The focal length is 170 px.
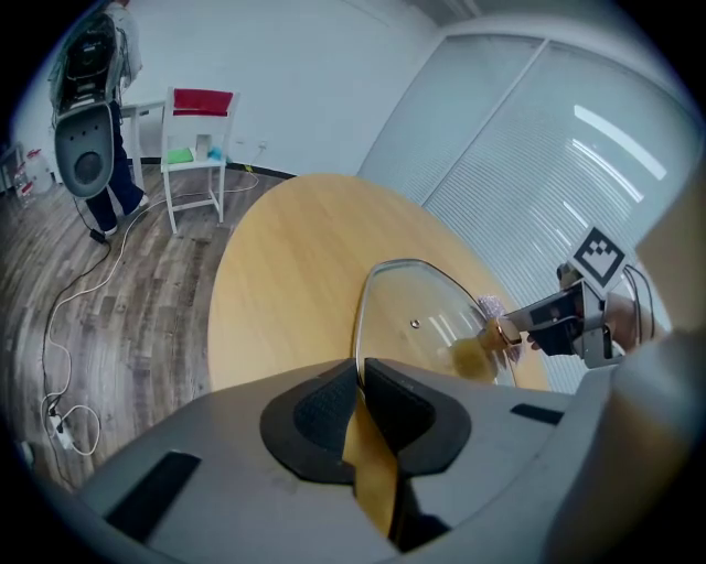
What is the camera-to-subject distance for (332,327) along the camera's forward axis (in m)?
0.129

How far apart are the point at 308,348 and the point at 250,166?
225.4 cm

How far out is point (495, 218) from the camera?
0.685 meters

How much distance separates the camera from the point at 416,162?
1.092 meters

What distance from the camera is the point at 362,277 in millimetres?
184

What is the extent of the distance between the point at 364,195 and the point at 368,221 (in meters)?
0.135

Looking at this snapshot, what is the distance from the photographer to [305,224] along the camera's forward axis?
0.637 ft

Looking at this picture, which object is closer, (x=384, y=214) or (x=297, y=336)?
(x=297, y=336)

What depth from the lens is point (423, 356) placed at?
0.150 meters

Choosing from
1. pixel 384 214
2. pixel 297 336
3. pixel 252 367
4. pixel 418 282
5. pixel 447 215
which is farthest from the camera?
pixel 447 215

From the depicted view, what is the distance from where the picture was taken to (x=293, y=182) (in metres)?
0.254

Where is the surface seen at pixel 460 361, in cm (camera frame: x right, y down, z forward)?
(12.1, 9.4, 16.4)

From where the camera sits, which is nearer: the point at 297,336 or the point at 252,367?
the point at 252,367

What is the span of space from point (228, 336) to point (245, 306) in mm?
24

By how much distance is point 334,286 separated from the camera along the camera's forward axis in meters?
0.156

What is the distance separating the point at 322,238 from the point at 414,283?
131 mm

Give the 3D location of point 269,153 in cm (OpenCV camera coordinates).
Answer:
(-95.3, -140.3, 145.1)
